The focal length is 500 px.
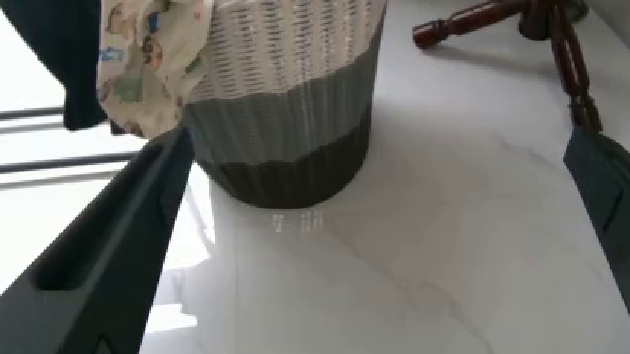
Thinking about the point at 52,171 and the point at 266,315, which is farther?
the point at 52,171

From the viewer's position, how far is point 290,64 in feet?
1.934

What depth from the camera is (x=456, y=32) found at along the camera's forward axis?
3.491ft

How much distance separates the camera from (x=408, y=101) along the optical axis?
1.029 metres

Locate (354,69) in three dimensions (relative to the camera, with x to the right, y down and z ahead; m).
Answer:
(0.056, -0.148, 0.670)

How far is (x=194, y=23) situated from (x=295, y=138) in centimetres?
23.9

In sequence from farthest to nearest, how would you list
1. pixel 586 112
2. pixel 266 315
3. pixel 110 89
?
pixel 586 112, pixel 266 315, pixel 110 89

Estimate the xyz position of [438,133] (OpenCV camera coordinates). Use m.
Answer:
(0.250, -0.088, 0.974)

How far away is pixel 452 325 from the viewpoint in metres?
0.750

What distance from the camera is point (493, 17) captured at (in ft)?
3.322

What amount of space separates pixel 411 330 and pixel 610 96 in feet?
2.281

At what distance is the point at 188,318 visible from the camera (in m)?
0.767

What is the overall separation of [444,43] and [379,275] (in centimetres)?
61.4

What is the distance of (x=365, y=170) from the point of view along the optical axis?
0.927 metres

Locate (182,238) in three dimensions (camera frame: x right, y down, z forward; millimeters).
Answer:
(-220, 103, 851)

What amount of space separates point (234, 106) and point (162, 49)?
0.450ft

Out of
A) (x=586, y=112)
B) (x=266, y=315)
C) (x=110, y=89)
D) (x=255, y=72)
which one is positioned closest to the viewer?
(x=110, y=89)

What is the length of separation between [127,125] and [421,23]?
854 mm

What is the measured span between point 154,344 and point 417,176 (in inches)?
20.44

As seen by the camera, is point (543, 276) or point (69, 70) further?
point (543, 276)

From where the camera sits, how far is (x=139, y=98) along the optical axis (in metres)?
0.527

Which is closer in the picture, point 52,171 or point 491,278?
point 491,278

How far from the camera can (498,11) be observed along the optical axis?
1004mm
